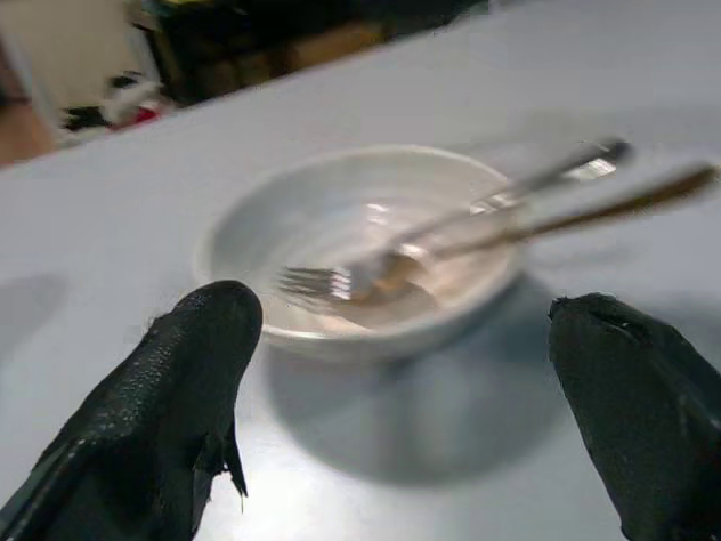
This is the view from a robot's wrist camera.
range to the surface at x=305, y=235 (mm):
286
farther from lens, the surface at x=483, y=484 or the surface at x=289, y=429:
surface at x=289, y=429
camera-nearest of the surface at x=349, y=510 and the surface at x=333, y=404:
surface at x=349, y=510
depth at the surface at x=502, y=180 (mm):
239
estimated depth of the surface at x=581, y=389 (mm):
91
